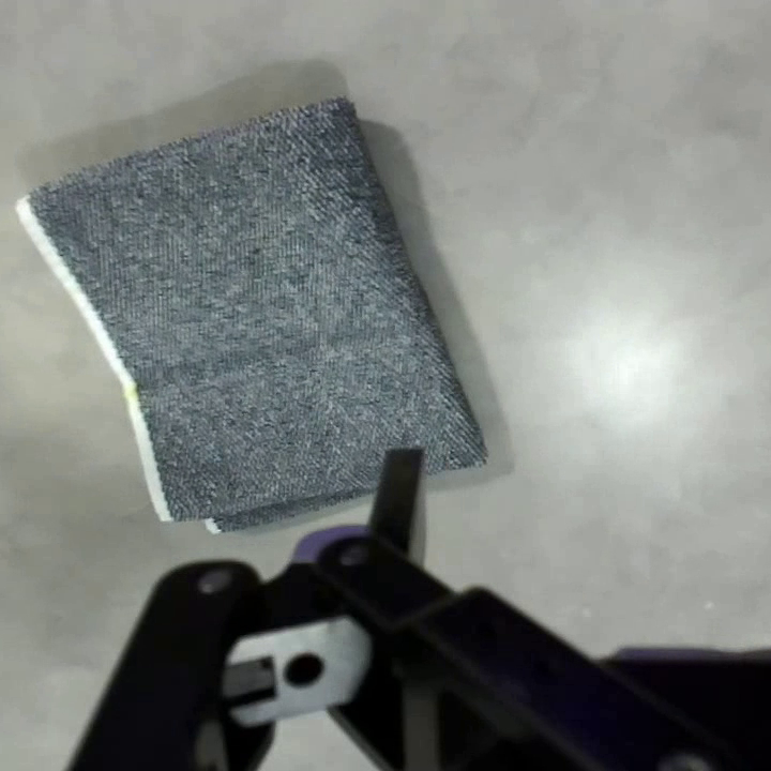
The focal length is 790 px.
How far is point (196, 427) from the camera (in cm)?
50.4
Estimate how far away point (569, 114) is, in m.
0.467
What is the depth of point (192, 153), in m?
0.433
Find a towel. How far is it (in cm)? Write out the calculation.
Position in the image: (251, 321)
Opposite edges: (178, 140), (324, 509)
Size in pixels = sqrt((324 - 178)^2 + (509 - 140)^2) = 397 px
Physical size ≈ 25.3 cm
Depth = focal length * physical size / size in pixels = 790 * 25.3 / 397 = 50.3 cm
